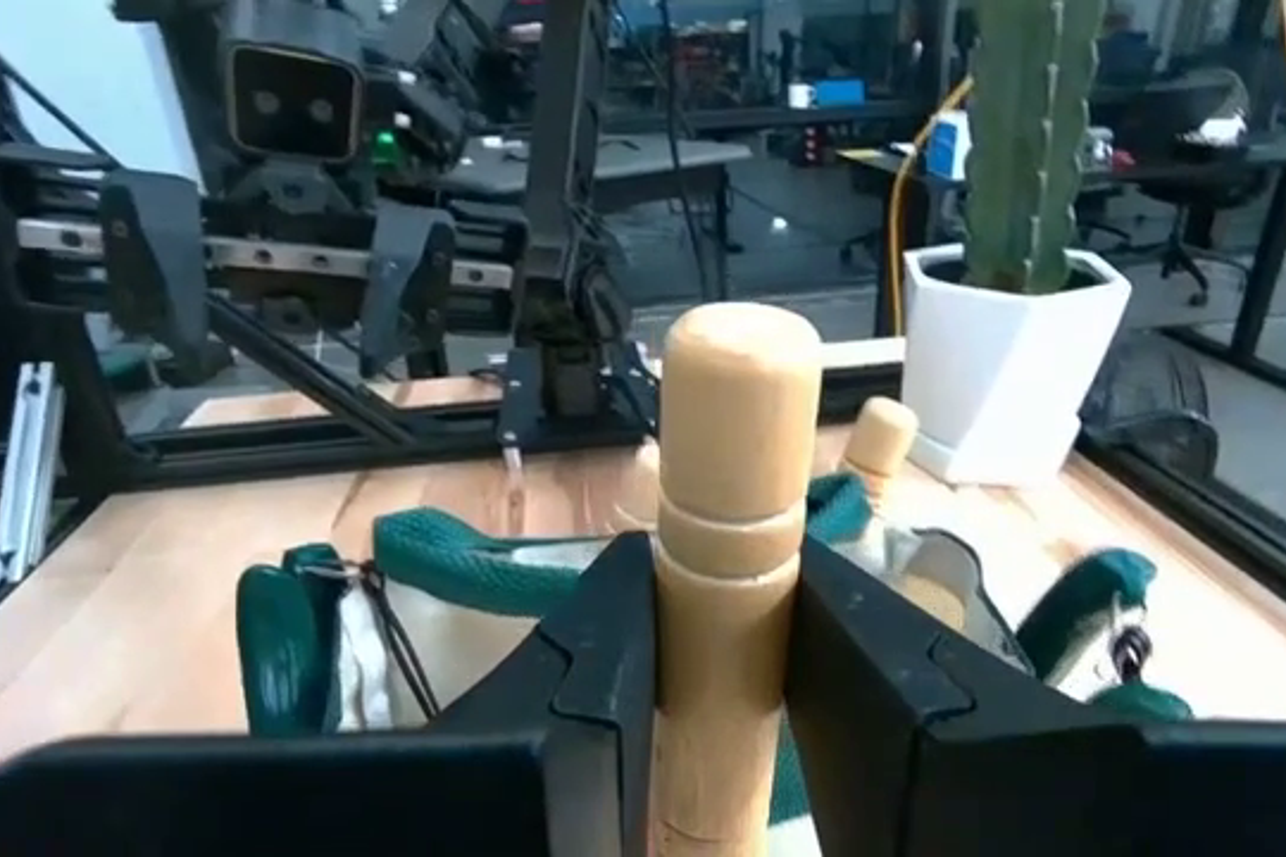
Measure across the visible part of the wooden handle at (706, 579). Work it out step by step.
True span ≈ 1.6 cm
Edges: (655, 575), (795, 586)
Span in the image = √((795 − 655)² + (586 − 575)²) = 140 px
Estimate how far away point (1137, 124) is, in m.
2.404
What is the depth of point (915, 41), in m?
3.411
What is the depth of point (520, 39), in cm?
50.1
